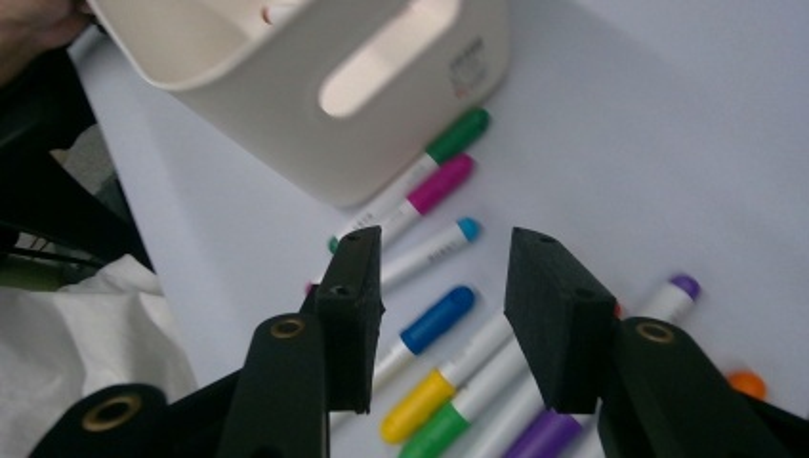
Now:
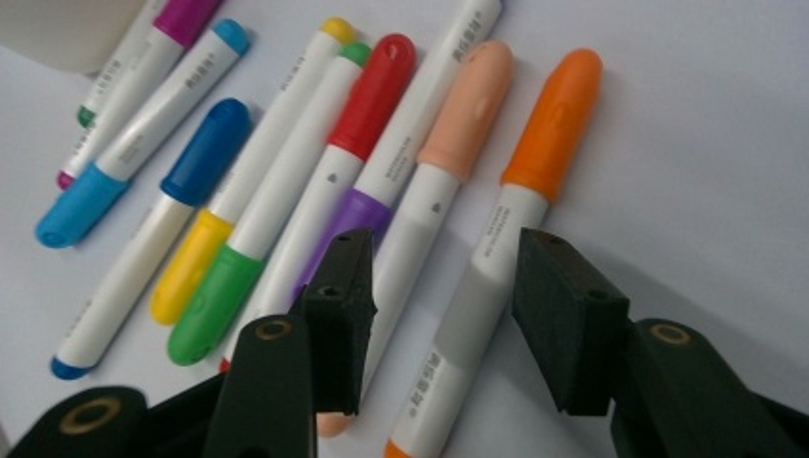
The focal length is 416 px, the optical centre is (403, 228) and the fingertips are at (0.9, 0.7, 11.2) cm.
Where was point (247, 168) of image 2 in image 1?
[473, 351]
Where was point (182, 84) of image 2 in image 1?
[425, 258]
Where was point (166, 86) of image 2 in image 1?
[411, 254]
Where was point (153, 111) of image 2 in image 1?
[396, 268]
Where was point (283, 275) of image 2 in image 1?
[493, 447]
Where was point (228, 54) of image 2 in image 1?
[462, 241]
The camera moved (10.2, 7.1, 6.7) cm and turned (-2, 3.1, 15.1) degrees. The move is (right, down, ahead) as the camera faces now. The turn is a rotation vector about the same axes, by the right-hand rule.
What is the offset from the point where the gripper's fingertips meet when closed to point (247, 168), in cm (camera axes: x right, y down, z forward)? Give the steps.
Same point in image 1: (473, 351)
Lens distortion: small
Corrected for the turn = (473, 351) rotated by (2, -3.1, -15.1) degrees = (477, 315)
Disparity in x = 477 - 247 = 230 px
Pixels from centre = 477 - 403 = 74 px
Depth = (focal length · move right - pixels from centre · move ahead) / disparity = (416 · 10.2 - 74 · 6.7) / 230 = (4243.2 - 495.8) / 230 = 3747.4 / 230 = 16.3 cm
Right of the camera = (x - centre x) · depth / focal length = (247 - 403) · 16.3 / 416 = -6.1 cm
Down from the camera = (y - centre y) · depth / focal length = (168 - 228) · 16.3 / 416 = -2.4 cm
From the fingertips = (right, down, depth) - fingertips = (-6.1, -2.4, 16.3) - (0.9, 0.7, 11.2) = (-7.0, -3.1, 5.1) cm
Between the fingers? no
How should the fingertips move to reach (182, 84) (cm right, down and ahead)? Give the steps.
Same point in image 1: (425, 258)
Lens distortion: small
Corrected for the turn = (425, 258) rotated by (2, -3.1, -15.1) degrees = (408, 240)
Disparity in x = 408 - 182 = 226 px
Pixels from centre = 408 - 403 = 5 px
Depth = (focal length · move right - pixels from centre · move ahead) / disparity = (416 · 10.2 - 5 · 6.7) / 226 = (4243.2 - 33.5) / 226 = 4209.7 / 226 = 18.6 cm
Right of the camera = (x - centre x) · depth / focal length = (182 - 403) · 18.6 / 416 = -9.9 cm
Down from the camera = (y - centre y) · depth / focal length = (84 - 228) · 18.6 / 416 = -6.4 cm
From the fingertips = (right, down, depth) - fingertips = (-9.9, -6.4, 18.6) - (0.9, 0.7, 11.2) = (-10.8, -7.1, 7.4) cm
Between the fingers? no
